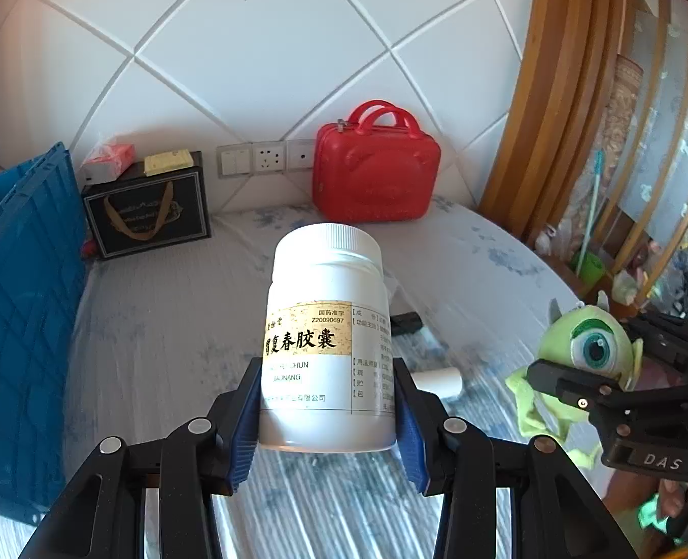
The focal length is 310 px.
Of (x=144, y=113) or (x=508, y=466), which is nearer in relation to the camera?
(x=508, y=466)

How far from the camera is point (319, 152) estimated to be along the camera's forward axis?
2.168 ft

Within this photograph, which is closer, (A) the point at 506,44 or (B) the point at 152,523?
(B) the point at 152,523

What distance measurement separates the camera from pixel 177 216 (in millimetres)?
599

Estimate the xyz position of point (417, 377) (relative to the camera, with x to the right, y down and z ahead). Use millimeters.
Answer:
(109, 143, 433)

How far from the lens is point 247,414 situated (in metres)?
0.083

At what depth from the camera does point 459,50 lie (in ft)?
2.179

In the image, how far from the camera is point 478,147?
3.035 feet

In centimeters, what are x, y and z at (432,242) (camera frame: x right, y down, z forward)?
(22.3, -9.3, 76.7)

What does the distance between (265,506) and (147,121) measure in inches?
29.88

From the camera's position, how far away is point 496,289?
0.666 m

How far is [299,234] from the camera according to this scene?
11.2 centimetres

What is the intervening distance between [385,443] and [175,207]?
651mm

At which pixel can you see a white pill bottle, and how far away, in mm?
[327,343], 90 mm

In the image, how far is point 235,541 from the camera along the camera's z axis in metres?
0.258

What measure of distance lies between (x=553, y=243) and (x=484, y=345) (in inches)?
37.89

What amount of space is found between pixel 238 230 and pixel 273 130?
25.8cm

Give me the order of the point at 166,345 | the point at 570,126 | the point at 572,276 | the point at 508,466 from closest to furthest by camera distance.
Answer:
the point at 508,466 → the point at 166,345 → the point at 570,126 → the point at 572,276
